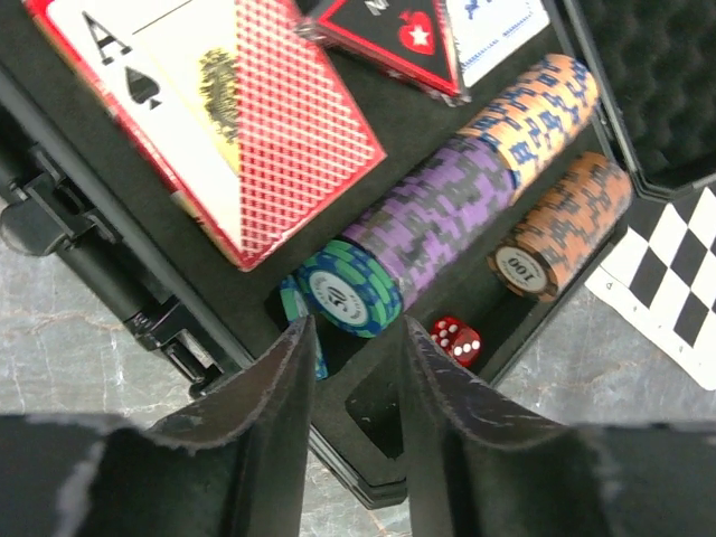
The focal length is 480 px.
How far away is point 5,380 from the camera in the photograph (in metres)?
0.190

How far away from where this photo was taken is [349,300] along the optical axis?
176 millimetres

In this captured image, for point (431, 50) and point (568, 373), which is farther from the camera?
point (568, 373)

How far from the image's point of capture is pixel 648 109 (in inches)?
10.03

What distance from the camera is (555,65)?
0.693 feet

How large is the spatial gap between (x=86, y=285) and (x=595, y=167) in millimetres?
227

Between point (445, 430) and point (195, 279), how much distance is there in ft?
0.352

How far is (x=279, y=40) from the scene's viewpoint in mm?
151

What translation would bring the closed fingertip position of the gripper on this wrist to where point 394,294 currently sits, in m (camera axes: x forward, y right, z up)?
(0.022, 0.013, 0.010)

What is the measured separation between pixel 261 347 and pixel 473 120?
0.408ft

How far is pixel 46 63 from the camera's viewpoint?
0.130 m

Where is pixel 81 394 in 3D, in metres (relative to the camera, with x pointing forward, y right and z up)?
(0.202, -0.116, -0.053)

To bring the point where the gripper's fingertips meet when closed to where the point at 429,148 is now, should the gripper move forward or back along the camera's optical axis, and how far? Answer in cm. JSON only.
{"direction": "forward", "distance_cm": 4.2}

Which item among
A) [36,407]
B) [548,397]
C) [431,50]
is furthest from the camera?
[548,397]

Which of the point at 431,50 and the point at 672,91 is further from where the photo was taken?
the point at 672,91

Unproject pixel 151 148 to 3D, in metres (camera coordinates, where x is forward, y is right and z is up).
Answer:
(0.137, -0.058, 0.034)

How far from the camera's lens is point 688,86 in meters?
0.249

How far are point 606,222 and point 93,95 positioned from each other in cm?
21.3

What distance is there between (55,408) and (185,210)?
0.116 metres

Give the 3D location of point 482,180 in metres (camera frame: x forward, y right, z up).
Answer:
(0.184, 0.048, 0.034)

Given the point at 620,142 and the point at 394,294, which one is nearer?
the point at 394,294

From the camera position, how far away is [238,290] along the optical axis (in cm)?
16.0

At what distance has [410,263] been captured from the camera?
171 millimetres

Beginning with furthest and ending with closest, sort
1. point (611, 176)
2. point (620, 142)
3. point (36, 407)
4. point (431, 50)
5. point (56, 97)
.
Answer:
1. point (620, 142)
2. point (611, 176)
3. point (36, 407)
4. point (431, 50)
5. point (56, 97)

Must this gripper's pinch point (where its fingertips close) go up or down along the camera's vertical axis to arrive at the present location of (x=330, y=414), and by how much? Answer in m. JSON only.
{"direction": "down", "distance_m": 0.036}

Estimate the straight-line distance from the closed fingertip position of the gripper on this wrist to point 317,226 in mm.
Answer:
42

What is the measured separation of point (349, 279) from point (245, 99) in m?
0.067
